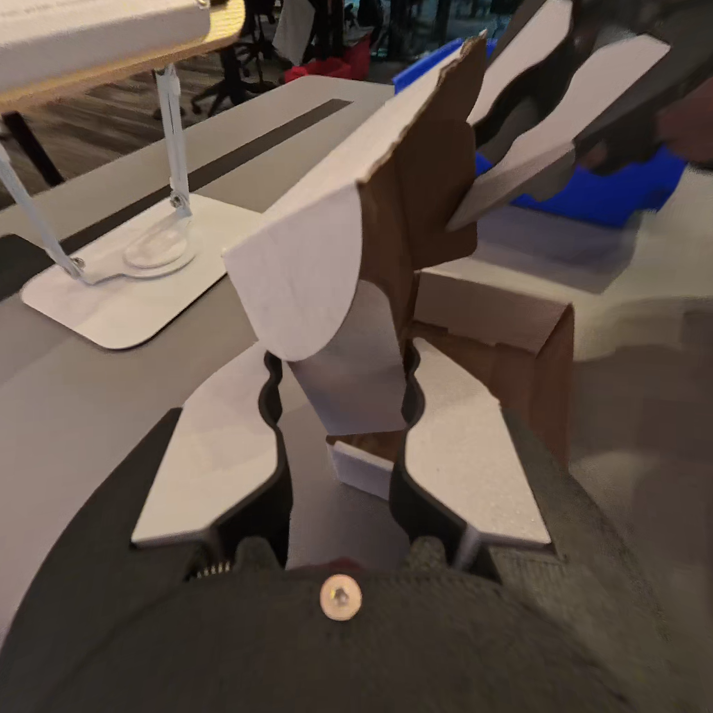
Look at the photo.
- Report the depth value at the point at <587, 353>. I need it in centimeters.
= 26.8
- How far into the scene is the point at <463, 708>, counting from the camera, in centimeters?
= 3.8
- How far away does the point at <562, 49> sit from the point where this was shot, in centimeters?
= 16.9
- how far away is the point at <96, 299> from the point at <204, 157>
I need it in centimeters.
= 31.6
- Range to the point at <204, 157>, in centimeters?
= 50.1
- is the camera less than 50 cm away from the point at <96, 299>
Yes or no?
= Yes.
